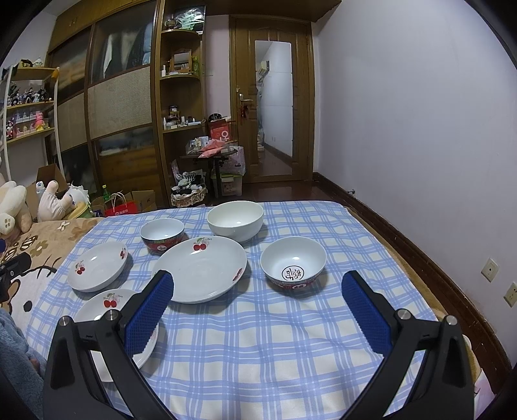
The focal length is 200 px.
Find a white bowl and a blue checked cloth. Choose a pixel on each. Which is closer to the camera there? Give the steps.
White bowl: pixel (221, 219), depth ≈ 49.9 cm
Blue checked cloth: pixel (259, 352), depth ≈ 22.0 cm
Compare the depths: 22.0 < 49.9
Closer to the camera: blue checked cloth
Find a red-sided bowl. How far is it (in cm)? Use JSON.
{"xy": [157, 241], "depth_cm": 38.7}
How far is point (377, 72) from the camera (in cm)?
96.1
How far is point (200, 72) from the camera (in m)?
1.313
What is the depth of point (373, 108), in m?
1.139
